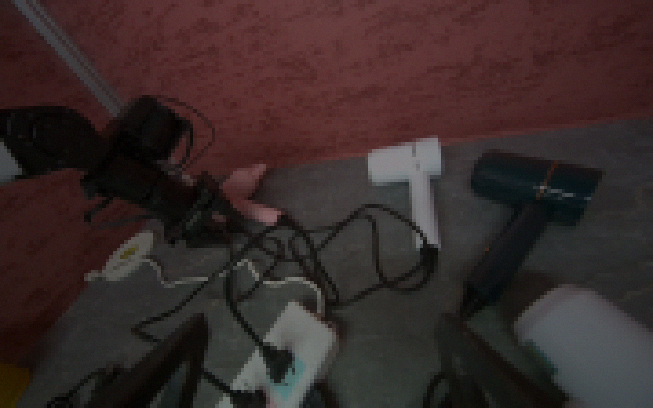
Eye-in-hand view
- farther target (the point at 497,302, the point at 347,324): The point at 347,324.
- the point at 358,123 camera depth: 0.509 meters.
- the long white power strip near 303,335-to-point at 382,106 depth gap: 0.201 meters.
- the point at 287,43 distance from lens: 0.435 meters.
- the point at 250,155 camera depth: 0.660 meters.
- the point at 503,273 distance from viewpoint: 0.246 meters.
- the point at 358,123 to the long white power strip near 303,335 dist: 0.402 meters.
